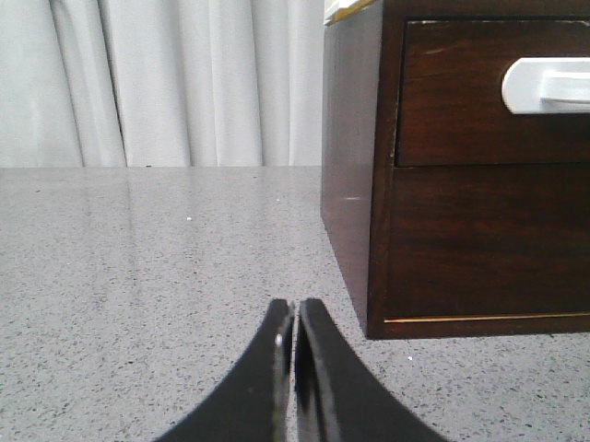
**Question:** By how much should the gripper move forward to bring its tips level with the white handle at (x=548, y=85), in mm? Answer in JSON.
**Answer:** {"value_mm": 153}

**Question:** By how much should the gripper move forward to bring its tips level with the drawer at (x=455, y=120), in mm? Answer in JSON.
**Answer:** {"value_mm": 160}

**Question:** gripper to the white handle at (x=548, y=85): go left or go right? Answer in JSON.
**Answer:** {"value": "right"}

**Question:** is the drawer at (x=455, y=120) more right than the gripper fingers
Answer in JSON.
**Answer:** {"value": true}

